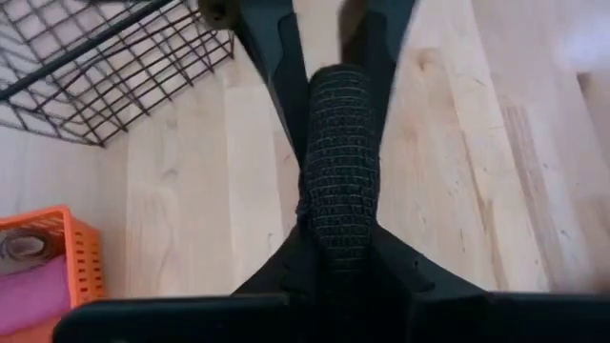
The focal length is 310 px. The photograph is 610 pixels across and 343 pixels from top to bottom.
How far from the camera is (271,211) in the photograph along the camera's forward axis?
284 millimetres

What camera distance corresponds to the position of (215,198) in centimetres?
28.5

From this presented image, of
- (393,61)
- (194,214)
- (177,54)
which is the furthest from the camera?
(177,54)

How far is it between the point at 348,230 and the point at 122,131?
0.290 meters

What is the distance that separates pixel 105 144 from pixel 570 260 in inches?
17.69

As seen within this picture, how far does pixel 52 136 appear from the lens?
287 millimetres

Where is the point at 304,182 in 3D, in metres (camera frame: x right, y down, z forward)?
(-0.001, 0.002, 0.094)

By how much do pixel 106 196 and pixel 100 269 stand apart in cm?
6.5

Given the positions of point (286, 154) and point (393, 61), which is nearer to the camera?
point (393, 61)

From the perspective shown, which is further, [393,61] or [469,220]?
[469,220]

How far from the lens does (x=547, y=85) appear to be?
0.323 meters

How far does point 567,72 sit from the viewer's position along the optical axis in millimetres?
326

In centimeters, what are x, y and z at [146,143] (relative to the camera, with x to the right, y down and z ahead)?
(-15.5, -3.0, 29.5)

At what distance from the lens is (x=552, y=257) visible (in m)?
0.282

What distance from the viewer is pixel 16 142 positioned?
0.956 ft

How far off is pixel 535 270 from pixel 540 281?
0.035 feet

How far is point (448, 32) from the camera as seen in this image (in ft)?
1.095
